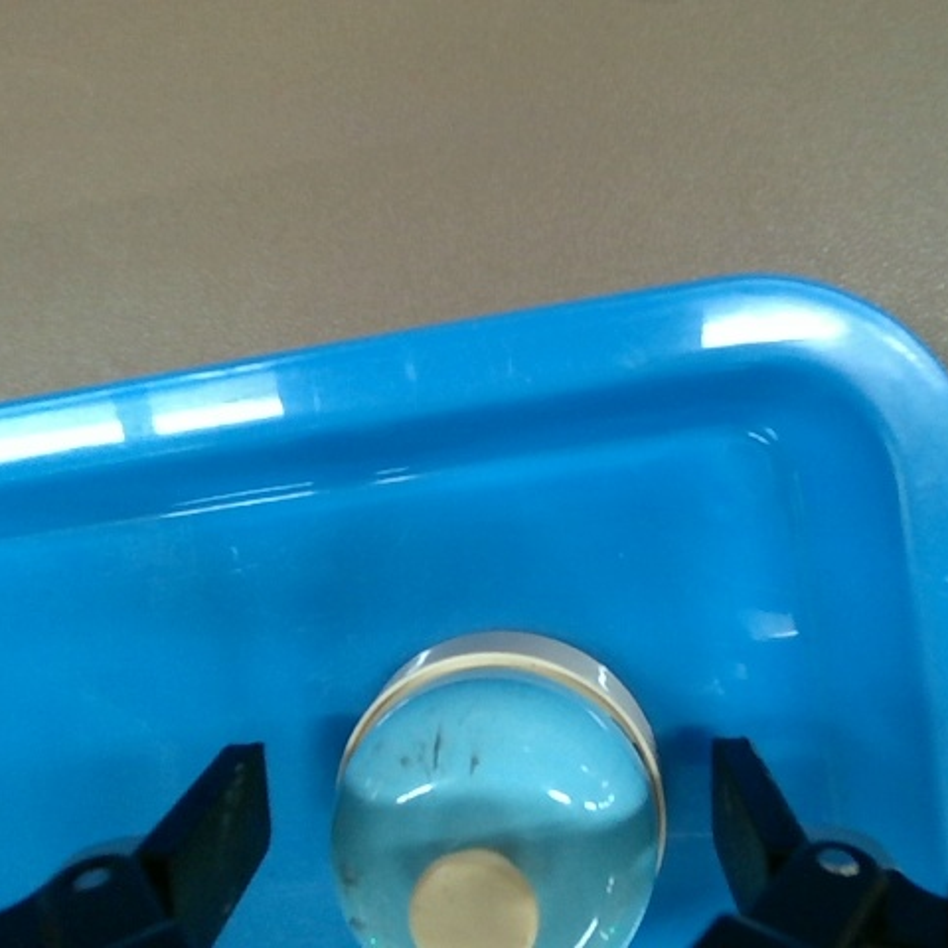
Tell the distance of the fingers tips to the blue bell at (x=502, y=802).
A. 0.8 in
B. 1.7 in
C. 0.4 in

B. 1.7 in

